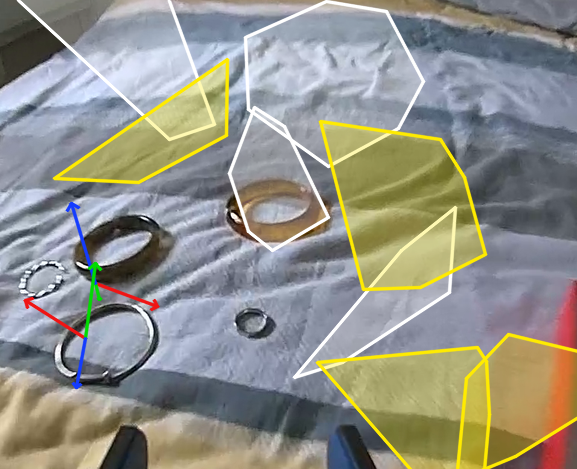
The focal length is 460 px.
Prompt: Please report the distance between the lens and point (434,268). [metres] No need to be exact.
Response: Maybe 0.32 m.

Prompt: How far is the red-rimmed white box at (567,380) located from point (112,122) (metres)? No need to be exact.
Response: approx 0.58 m

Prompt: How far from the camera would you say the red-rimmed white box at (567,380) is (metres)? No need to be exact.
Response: The red-rimmed white box at (567,380) sits about 0.20 m away.

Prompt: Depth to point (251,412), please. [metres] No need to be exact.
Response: Depth: 0.23 m.

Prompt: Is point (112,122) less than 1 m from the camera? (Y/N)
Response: Y

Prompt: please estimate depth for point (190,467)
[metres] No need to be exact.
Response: 0.20 m or so.

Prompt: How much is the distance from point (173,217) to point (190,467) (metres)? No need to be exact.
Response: Looks like 0.23 m.

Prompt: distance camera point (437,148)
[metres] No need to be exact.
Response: Maybe 0.46 m.

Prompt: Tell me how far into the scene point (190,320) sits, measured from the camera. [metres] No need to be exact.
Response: 0.29 m from the camera.

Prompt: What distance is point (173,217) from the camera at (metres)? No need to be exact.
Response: Depth: 0.38 m.

